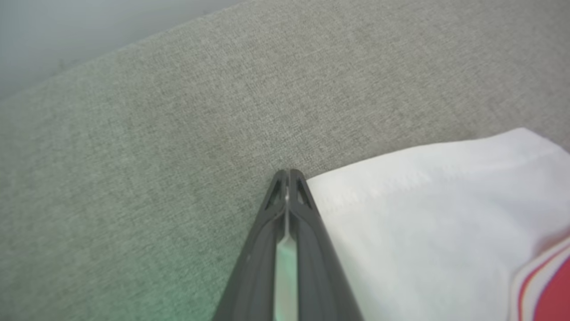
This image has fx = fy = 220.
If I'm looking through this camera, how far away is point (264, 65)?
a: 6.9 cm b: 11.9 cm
b
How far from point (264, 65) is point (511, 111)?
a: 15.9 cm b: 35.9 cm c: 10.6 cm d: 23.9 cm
a
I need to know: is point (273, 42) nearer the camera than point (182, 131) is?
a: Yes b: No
b
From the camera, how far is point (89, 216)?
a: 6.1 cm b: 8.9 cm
b
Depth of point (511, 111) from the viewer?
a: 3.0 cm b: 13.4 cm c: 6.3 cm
b
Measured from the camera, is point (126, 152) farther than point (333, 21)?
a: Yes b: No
b
